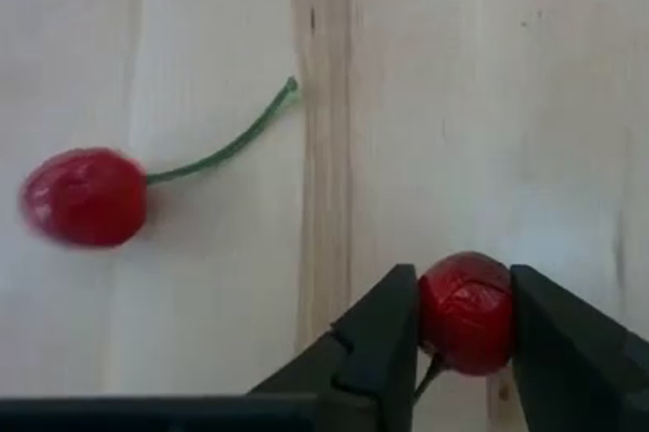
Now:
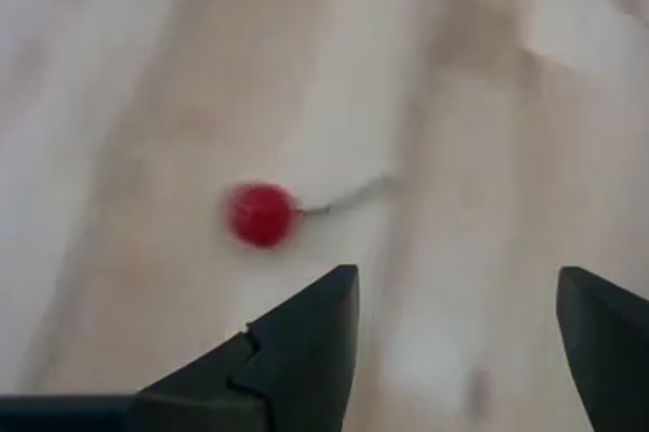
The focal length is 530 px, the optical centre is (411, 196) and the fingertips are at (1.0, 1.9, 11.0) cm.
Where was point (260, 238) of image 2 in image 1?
[93, 236]
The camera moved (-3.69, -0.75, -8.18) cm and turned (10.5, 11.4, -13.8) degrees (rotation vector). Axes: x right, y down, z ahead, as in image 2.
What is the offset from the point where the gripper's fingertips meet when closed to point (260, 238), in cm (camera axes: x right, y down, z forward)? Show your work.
Match in image 1: (93, 236)
Lens distortion: small
Without the rotation = (93, 236) rotated by (-10.5, -11.4, 13.8) degrees = (-93, 243)
Disparity in x = -93 - 260 = -353 px
Pixels from centre = -93 - 411 = -504 px
Depth = (focal length × move right - pixels from centre × move ahead) / disparity = (530 × (-3.69) - (-504) × (-8.18)) / (-353) = (-1955.7 - 4122.72) / (-353) = -6078.42 / (-353) = 17.2 cm
Right of the camera = (x - centre x) × depth / focal length = (260 - 411) × 17.2 / 530 = -4.9 cm
Down from the camera = (y - centre y) × depth / focal length = (238 - 196) × 17.2 / 530 = 1.4 cm
Offset = (right, down, depth) - fingertips = (-4.9, 1.4, 17.2) - (1.0, 1.9, 11.0) = (-5.9, -0.5, 6.2) cm
If I closed now, would that point be between the fingertips? no
